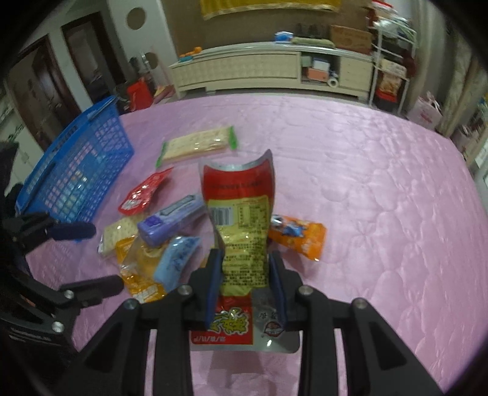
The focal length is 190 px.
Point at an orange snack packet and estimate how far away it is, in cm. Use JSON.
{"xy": [304, 237], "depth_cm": 15.2}
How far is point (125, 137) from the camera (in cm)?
27.7
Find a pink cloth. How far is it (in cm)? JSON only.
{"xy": [392, 190], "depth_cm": 18.6}
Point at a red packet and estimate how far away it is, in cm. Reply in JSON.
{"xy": [136, 201], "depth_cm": 21.3}
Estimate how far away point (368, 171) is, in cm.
20.8
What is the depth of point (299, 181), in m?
0.214
